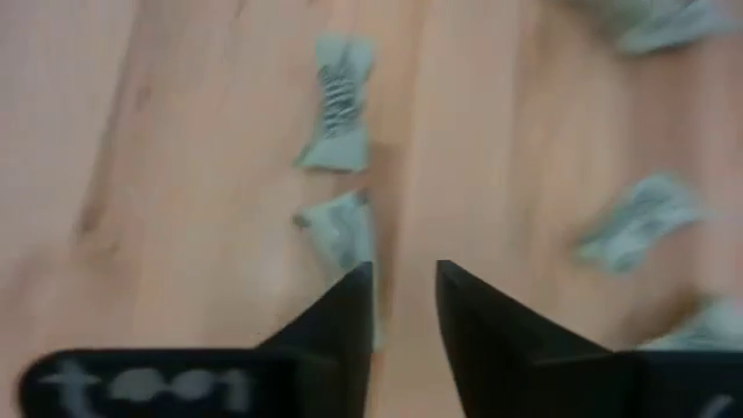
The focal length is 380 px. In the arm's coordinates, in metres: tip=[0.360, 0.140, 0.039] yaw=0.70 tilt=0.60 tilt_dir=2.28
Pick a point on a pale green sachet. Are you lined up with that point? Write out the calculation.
Pale green sachet: pixel (337, 150)
Spot straight below the gripper: (400, 286)
Error right in the image ≈ -0.025 m
Error up in the image ≈ 0.054 m
Image right, in the arm's axes = (cos(yaw), sin(yaw)) = (cos(0.70), sin(0.70)) = (0.765, 0.644)
Image up, in the arm's axes = (-sin(yaw), cos(yaw)) = (-0.644, 0.765)
Move = error right × image right + error up × image up = -0.025 × (0.765, 0.644) + 0.054 × (-0.644, 0.765) = (-0.054, 0.025) m
New position = tip + move = (0.360, 0.140) + (-0.054, 0.025) = (0.306, 0.165) m
Length of the move = √((-0.054)² + 0.025²) = 0.060 m
Lined up (within 0.02 m)? 0.060 ≥ 0.02, so no
